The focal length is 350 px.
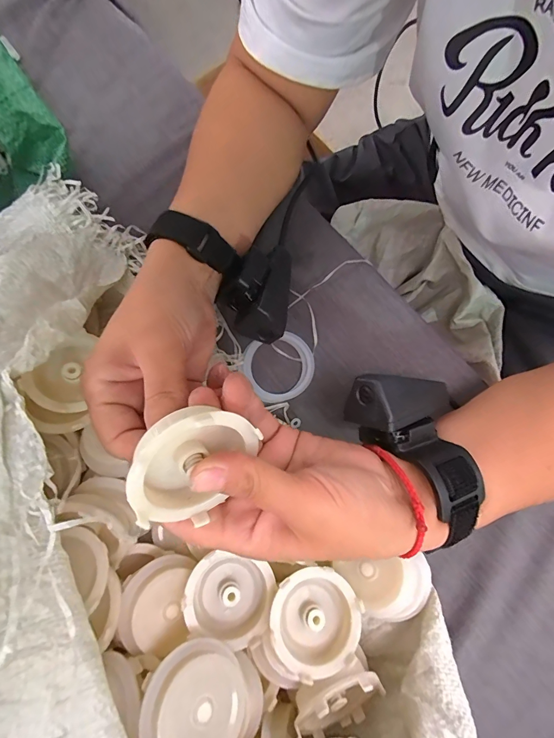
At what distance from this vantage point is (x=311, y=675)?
0.209 m

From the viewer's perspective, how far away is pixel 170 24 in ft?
4.097

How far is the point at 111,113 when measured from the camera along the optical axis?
35.6 cm

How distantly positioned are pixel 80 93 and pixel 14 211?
0.639ft

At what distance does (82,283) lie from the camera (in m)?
0.252

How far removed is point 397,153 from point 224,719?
0.561m

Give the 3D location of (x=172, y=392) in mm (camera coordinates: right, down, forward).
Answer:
(-49, 11, 165)

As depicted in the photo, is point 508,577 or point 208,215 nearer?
point 208,215

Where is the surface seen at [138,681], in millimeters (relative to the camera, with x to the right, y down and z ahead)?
(-76, 173, 196)

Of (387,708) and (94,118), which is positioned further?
(94,118)

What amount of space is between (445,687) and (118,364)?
10.46 inches

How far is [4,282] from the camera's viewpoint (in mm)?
210

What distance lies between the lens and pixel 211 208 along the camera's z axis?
0.237 metres

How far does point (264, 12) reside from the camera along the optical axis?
236 millimetres

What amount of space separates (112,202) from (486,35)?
12.21 inches

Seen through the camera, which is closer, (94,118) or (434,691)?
(434,691)

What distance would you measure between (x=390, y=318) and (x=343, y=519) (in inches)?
7.78

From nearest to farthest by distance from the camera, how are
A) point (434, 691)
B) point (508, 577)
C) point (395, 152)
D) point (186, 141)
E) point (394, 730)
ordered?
point (434, 691) → point (394, 730) → point (508, 577) → point (186, 141) → point (395, 152)

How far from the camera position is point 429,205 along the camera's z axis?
1.388ft

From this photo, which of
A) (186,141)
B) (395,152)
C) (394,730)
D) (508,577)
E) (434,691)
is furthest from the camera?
(395,152)

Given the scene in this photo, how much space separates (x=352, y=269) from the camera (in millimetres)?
310

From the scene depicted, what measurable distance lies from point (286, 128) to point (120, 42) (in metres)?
0.239

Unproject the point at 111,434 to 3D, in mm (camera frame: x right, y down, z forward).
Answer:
(-80, 32, 171)
